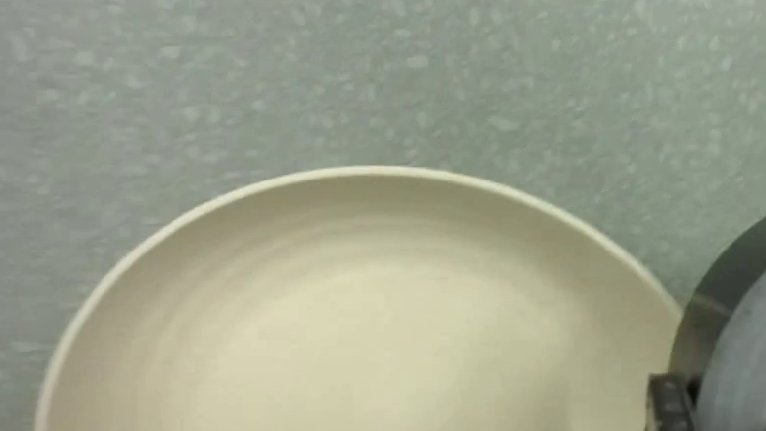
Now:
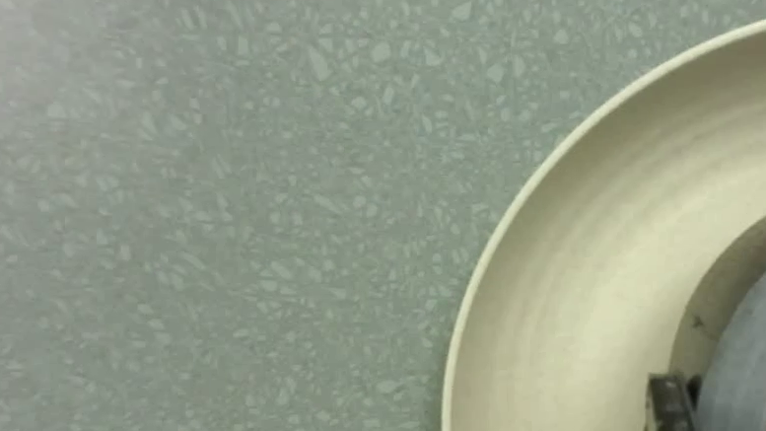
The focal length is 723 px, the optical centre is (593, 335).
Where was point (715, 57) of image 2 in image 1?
[358, 179]
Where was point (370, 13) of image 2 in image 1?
[85, 22]
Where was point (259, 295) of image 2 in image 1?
out of view
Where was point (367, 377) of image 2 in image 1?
[5, 333]
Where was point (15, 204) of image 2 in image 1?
out of view
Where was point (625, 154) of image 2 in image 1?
[281, 224]
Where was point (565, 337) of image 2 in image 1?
[201, 354]
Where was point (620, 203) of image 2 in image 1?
[275, 260]
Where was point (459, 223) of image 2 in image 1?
[130, 227]
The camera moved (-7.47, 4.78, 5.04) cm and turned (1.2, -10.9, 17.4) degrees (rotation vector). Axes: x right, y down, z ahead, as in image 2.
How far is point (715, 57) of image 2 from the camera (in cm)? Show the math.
In image 1: (358, 179)
Lens distortion: small
With the camera's turn undone = (358, 179) rotated by (-1.2, 10.9, -17.4) degrees = (470, 255)
Disparity in x = 470 - 715 = -245 px
Pixels from centre = 470 - 593 = -123 px
Depth = (focal length * move right - pixels from centre * move ahead) / disparity = (723 * (-7.47) - (-123) * 5.04) / (-245) = (-5400.81 - (-619.92)) / (-245) = -4780.89 / (-245) = 19.5 cm
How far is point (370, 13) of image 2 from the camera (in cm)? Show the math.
In image 1: (85, 22)
Lens distortion: small
With the camera's turn undone = (85, 22) rotated by (-1.2, 10.9, -17.4) degrees = (212, 200)
Disparity in y = 200 - 13 = 187 px
Pixels from centre = 200 - 335 = -135 px
Depth = (focal length * move down - pixels from centre * move ahead) / disparity = (723 * 4.78 - (-135) * 5.04) / 187 = (3455.94 - (-680.4)) / 187 = 4136.34 / 187 = 22.1 cm
